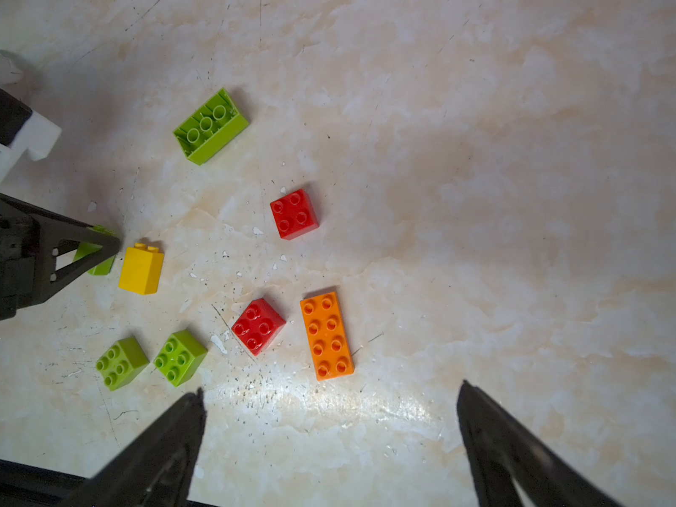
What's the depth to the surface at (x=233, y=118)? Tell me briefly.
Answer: Close to 9.9 inches.
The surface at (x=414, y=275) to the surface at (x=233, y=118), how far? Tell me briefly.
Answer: About 8.1 inches apart.
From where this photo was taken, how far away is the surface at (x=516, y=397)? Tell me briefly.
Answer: Close to 8.7 inches.
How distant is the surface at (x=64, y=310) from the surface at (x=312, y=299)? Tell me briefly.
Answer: Roughly 11.1 inches.
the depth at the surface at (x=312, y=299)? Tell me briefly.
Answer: About 9.6 inches from the camera.
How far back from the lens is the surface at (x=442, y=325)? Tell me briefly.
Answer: 9.2 inches from the camera.
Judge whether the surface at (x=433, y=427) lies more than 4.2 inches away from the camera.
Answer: yes
